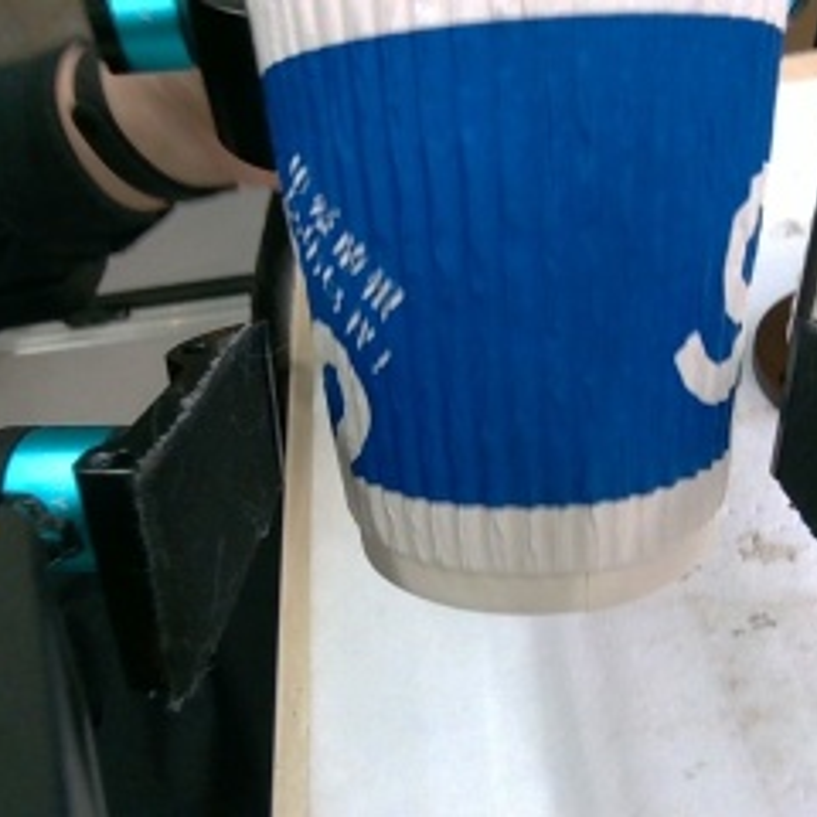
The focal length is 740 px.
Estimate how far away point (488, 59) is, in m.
0.083
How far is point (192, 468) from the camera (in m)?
0.085
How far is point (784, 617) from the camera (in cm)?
26.1
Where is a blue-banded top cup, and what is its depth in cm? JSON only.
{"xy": [522, 144], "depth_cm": 8.6}
